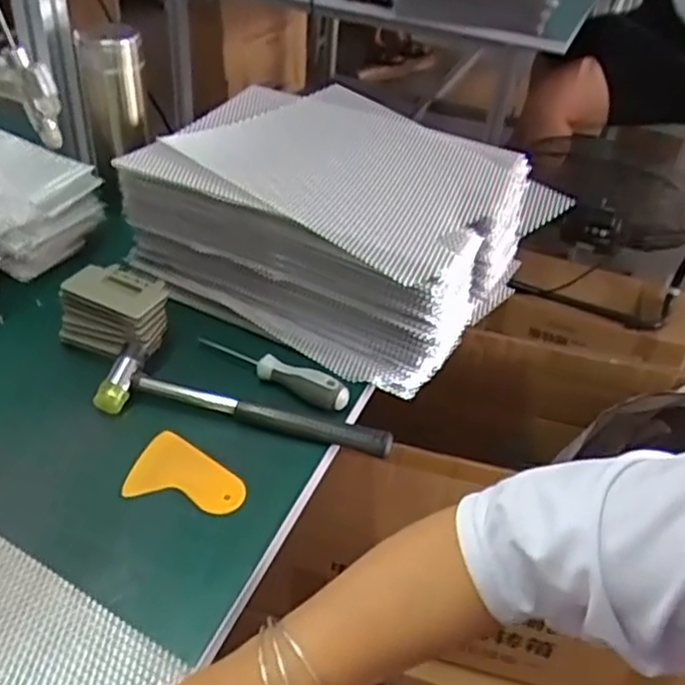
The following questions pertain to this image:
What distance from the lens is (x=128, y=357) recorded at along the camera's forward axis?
596 mm

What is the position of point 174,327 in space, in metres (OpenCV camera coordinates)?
(-0.161, -0.015, 0.671)

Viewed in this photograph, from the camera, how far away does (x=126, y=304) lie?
0.596 m

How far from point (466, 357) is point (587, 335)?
0.958 metres

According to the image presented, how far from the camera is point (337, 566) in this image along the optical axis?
2.489 ft

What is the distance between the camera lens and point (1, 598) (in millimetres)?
447

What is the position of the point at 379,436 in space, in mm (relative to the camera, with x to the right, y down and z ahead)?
(31, 78, 581)

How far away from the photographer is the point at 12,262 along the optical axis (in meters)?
0.714

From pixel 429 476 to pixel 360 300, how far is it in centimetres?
19.0

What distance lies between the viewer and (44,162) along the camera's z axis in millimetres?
711

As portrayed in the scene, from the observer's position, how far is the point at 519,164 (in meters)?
0.713

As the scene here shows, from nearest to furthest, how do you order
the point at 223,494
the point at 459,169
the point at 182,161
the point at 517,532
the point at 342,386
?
1. the point at 517,532
2. the point at 223,494
3. the point at 342,386
4. the point at 182,161
5. the point at 459,169

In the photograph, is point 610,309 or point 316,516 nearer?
point 316,516

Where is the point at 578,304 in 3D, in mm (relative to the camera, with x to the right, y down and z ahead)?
(595, -97, 1762)

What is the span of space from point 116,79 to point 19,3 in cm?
12.0

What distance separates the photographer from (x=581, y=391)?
840 mm

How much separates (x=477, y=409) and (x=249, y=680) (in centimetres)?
57.0

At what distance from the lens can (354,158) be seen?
2.622ft

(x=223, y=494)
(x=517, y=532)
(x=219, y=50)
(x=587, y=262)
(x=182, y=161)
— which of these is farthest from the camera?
(x=219, y=50)

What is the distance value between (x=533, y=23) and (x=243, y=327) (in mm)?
1159

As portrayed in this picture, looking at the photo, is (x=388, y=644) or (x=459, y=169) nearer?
(x=388, y=644)

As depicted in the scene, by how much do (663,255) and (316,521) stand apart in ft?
4.221
